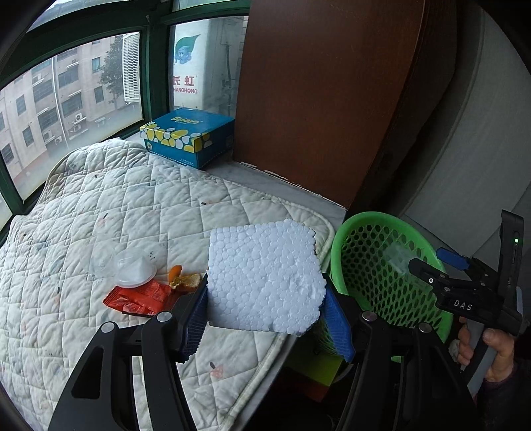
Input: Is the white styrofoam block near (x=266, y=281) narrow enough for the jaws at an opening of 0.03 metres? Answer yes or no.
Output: no
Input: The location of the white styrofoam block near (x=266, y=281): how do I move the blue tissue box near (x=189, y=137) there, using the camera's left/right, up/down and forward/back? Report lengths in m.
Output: 0.162 right; 0.216 down; 0.281 back
